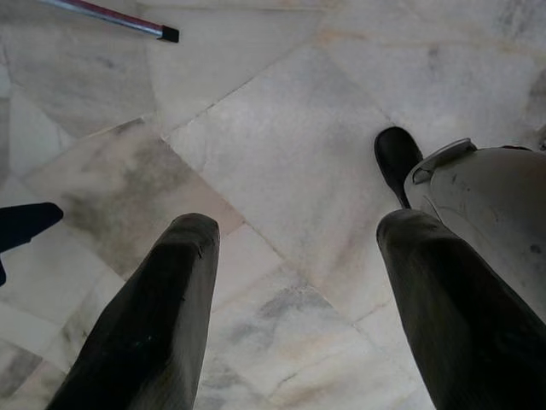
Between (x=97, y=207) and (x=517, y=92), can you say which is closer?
(x=517, y=92)

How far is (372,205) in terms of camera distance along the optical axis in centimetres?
63.6

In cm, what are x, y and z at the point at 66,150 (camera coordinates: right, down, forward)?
(-43.7, -11.0, 71.8)

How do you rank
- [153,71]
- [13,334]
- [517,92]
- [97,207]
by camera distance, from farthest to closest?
[13,334]
[97,207]
[153,71]
[517,92]

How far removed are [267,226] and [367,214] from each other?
0.625ft

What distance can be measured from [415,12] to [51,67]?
2.237 feet

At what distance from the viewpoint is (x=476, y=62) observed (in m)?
0.564

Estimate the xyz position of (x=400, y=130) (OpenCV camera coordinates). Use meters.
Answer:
(0.213, -0.126, 0.596)

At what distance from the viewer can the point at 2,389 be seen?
96.0 centimetres

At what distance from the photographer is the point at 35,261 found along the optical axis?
2.693ft

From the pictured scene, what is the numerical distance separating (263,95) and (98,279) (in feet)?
1.825

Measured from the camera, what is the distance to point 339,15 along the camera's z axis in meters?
0.577

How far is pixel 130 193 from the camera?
28.10 inches

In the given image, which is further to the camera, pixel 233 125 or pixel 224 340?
pixel 224 340

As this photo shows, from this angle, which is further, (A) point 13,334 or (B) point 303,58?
(A) point 13,334

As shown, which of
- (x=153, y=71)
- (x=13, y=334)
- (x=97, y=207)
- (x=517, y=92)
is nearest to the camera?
(x=517, y=92)

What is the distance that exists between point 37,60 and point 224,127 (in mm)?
404

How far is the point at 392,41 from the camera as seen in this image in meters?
0.574

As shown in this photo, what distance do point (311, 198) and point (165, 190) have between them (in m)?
0.295

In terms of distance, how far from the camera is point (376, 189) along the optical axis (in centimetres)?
62.9

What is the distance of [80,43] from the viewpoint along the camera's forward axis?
65.8cm

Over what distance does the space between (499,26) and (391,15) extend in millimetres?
170

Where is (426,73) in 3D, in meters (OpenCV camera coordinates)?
(0.250, -0.217, 0.577)
